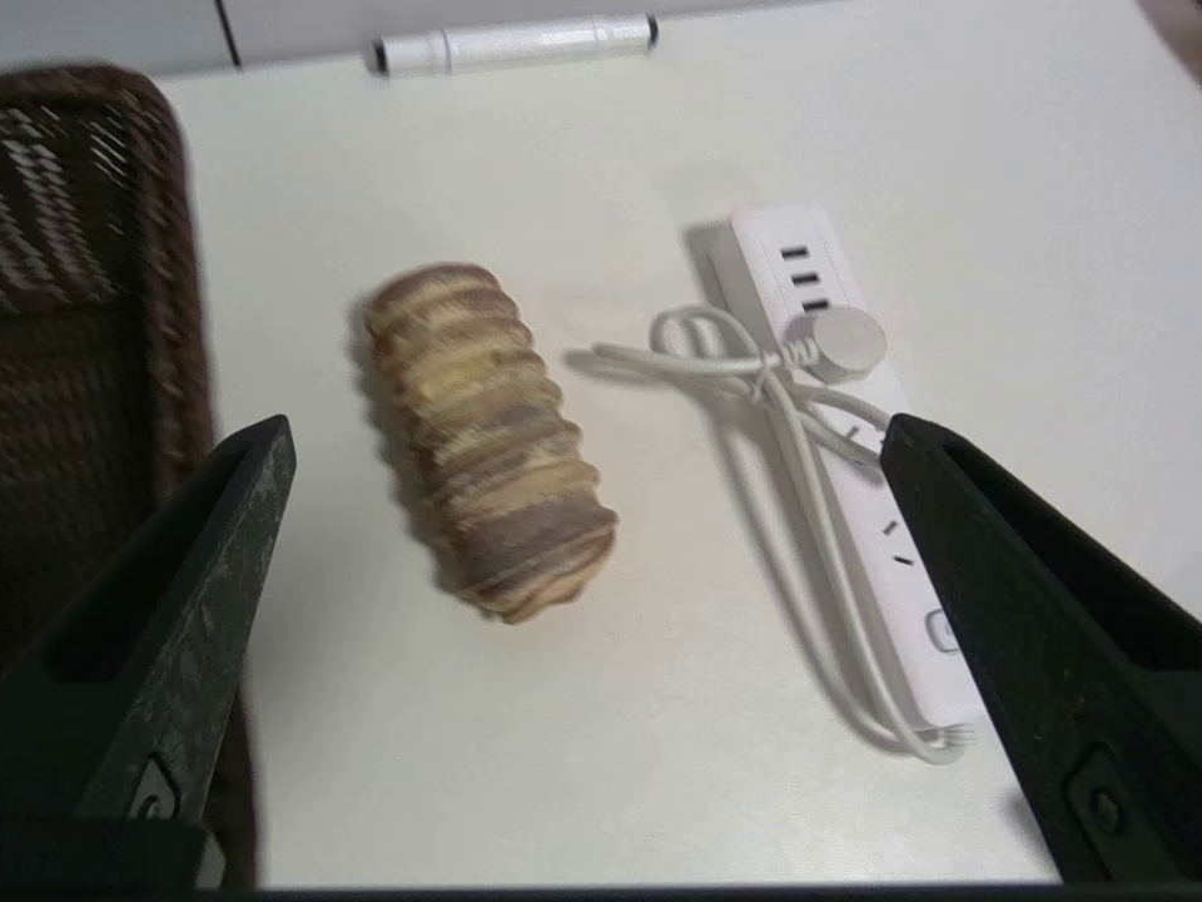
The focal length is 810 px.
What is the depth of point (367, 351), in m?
0.368
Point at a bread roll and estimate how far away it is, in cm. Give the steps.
Location: (486, 440)
Edges: (407, 273), (553, 606)
Apparent size = √((553 − 407)² + (606 − 273)²) = 364 px
Actual size ≈ 14.7 cm
Distance from the camera = focal length × actual size / apparent size = 810 × 14.7 / 364 = 32.7 cm
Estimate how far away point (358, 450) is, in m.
0.353
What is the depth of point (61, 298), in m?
0.355
